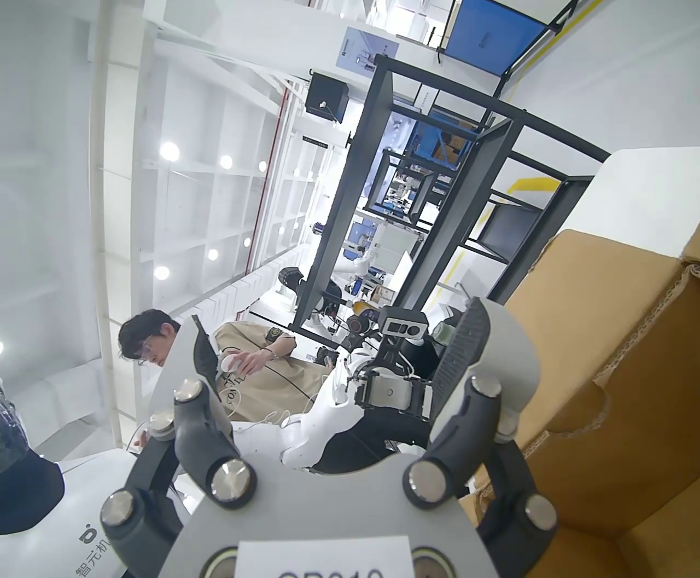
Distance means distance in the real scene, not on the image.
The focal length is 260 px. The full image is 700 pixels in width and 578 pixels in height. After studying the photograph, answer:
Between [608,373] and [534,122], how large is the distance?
60.5 cm

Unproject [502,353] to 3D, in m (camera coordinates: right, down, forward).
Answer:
(0.044, 0.018, 0.073)

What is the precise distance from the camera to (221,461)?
2.40 inches

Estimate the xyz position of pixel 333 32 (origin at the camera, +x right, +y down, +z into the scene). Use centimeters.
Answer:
(-12.6, -289.6, 279.0)

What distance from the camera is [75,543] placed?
29.1cm

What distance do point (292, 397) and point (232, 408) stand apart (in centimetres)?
18.7

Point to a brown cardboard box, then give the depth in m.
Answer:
(601, 340), 0.171 m

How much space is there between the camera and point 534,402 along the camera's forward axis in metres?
0.209

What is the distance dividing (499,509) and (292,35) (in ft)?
13.770

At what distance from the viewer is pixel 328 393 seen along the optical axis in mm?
532

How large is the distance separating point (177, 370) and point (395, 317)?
0.310m

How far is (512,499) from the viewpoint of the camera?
6.6cm

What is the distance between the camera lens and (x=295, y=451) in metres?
0.568

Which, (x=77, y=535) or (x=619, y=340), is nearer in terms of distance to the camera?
(x=619, y=340)

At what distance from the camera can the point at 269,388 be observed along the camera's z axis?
910mm

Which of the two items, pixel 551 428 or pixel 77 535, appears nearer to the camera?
pixel 551 428

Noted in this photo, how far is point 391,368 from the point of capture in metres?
0.392

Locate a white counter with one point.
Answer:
(651, 186)

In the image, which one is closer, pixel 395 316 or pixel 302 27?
pixel 395 316
